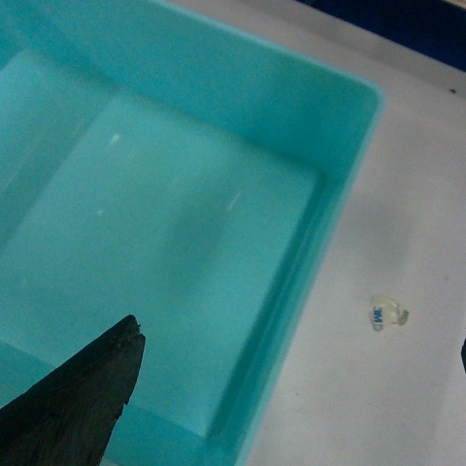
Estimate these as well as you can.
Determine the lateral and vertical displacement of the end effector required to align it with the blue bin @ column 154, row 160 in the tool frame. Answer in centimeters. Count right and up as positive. (-10.2, -2.9)
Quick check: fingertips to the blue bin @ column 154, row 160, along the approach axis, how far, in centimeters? 22.1
